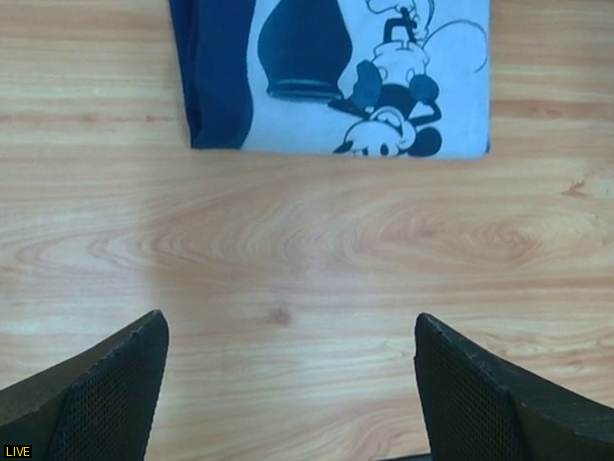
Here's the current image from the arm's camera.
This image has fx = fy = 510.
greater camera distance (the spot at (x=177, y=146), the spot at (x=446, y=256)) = the spot at (x=446, y=256)
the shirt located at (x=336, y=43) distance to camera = 32.4 centimeters
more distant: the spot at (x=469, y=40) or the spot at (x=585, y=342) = the spot at (x=585, y=342)
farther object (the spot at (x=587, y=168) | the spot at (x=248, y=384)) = the spot at (x=587, y=168)
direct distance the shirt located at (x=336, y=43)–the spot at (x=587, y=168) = 24.1 centimeters
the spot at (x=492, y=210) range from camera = 40.0 centimeters
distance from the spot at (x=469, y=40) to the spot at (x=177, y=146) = 20.8 centimeters
